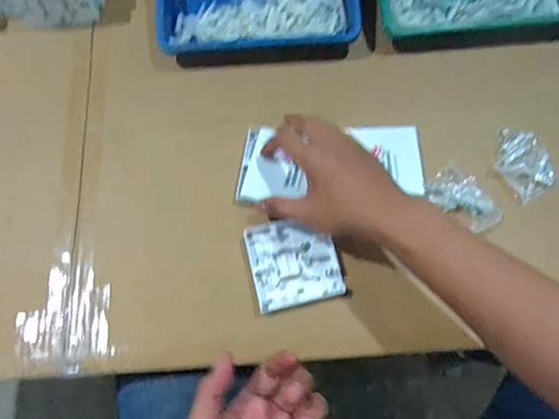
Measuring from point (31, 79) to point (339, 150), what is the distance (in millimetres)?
403

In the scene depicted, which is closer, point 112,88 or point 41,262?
point 41,262

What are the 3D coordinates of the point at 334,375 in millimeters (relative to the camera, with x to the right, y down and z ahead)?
(126, 377, 1100)

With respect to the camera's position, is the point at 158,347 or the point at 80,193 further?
the point at 80,193

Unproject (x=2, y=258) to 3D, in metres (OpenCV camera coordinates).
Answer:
(-0.296, 0.053, 0.517)

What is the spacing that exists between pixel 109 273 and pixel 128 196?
8.6 centimetres

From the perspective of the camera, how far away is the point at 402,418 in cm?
111.1

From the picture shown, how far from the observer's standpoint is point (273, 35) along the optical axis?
575mm

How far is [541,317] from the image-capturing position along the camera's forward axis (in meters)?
0.331

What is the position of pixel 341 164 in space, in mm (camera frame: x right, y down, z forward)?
(56, -41, 433)

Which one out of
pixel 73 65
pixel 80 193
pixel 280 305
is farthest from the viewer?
pixel 73 65

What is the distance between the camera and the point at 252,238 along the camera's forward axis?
1.637 ft

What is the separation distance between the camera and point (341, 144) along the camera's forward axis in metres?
0.460

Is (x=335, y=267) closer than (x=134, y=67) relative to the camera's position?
Yes

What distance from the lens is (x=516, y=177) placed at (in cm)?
51.7

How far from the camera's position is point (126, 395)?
0.504 m

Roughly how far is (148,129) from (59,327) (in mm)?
233

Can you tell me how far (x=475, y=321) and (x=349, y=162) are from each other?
0.168 meters

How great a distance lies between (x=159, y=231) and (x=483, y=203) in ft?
1.114

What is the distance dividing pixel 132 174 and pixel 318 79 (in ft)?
0.800

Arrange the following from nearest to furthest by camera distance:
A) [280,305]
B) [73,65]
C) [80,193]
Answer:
[280,305] < [80,193] < [73,65]

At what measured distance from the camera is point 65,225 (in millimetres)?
526

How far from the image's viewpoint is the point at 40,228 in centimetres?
52.6
